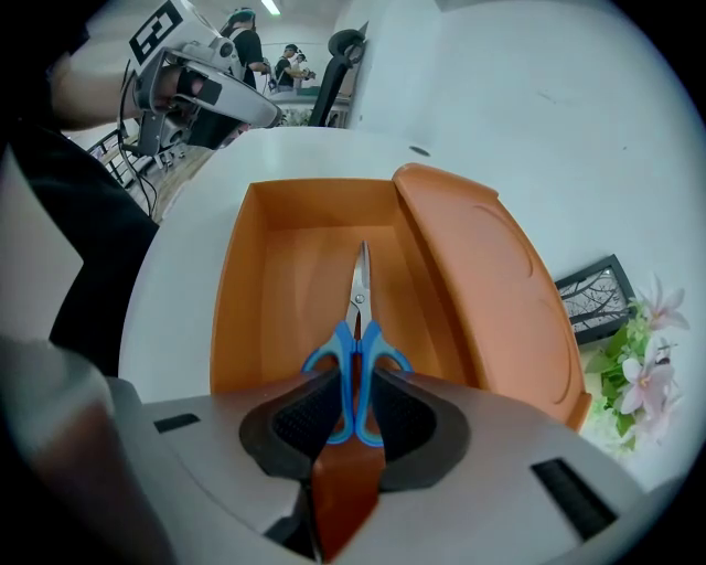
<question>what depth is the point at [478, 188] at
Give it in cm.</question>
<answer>15.1 cm</answer>
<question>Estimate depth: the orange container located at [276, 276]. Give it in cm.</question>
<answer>14.4 cm</answer>
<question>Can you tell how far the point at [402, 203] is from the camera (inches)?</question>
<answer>6.1 in</answer>
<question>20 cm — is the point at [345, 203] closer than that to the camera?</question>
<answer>yes</answer>
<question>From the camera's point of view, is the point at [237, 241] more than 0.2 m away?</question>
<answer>no</answer>
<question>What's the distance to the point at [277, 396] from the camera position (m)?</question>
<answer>0.062 m</answer>
